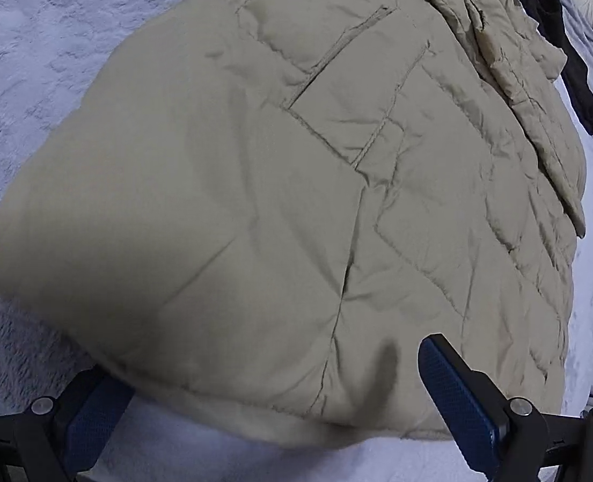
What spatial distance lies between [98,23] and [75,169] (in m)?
0.096

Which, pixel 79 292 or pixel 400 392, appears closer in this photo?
pixel 79 292

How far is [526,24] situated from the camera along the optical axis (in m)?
0.321

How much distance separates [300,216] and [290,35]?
0.080 metres

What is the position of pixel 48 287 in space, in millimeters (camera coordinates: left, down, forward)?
(62, 12, 66)

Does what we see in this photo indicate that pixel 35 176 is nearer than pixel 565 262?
Yes

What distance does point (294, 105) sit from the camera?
118mm

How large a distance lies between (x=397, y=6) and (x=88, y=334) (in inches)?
10.02

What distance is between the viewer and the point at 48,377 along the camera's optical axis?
8.3 cm

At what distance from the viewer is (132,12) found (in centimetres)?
11.7

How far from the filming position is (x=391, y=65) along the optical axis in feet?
0.512

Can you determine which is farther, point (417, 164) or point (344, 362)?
point (417, 164)

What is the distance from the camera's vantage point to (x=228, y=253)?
88 millimetres

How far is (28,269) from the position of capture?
0.063 meters

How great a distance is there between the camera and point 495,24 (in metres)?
0.267

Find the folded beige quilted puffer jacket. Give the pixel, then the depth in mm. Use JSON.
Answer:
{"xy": [278, 174], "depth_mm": 106}

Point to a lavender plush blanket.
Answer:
[9,34]

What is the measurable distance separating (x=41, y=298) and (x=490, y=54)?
367 mm

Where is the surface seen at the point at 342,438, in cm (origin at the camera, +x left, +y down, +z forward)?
(-1.9, 7.8, 11.4)
